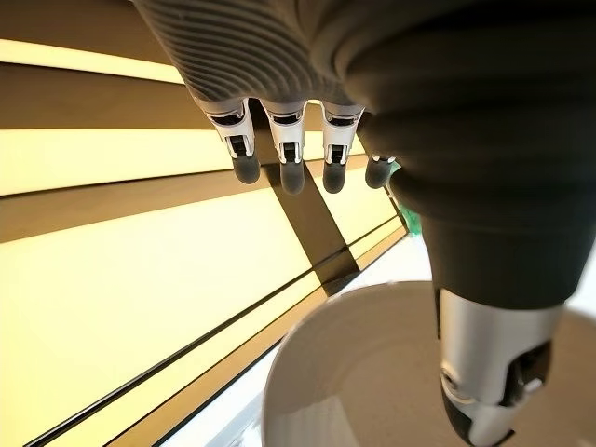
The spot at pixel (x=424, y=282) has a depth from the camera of 0.17 m.
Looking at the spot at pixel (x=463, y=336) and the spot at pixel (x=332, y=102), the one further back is the spot at pixel (x=332, y=102).
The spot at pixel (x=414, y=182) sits 0.06 m from the camera.
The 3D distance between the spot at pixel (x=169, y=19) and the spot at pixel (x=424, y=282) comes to 0.16 m.
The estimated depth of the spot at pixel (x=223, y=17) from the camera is 0.07 m.
